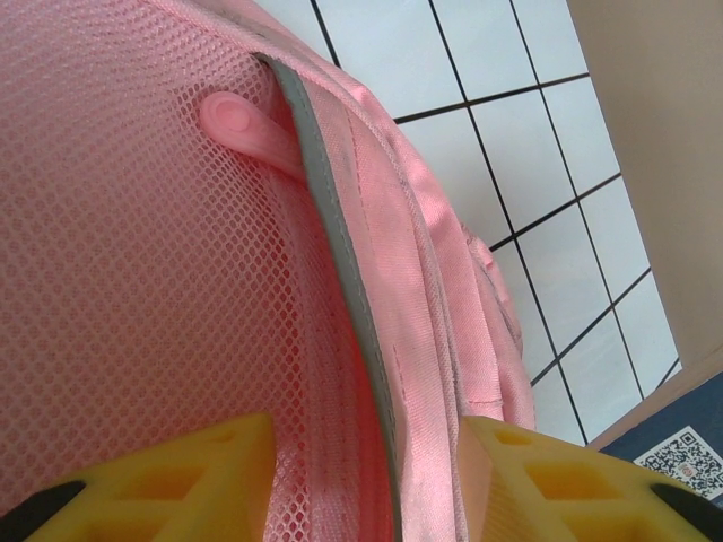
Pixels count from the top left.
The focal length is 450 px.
Which object has the greater depth, pixel <491, 473> or pixel <599, 352>?
Pixel <599, 352>.
the depth at pixel <525, 37>?
14.5 in.
Please tell me the depth of pixel <538, 396> as seen from the camera.
12.5 in.
How far back from the lens is pixel <511, 46>?
13.9 in.
What's the distance from my viewpoint to pixel <592, 437>?
13.8 in.
Tell me the distance from the camera to pixel <471, 113>.
12.4 in.
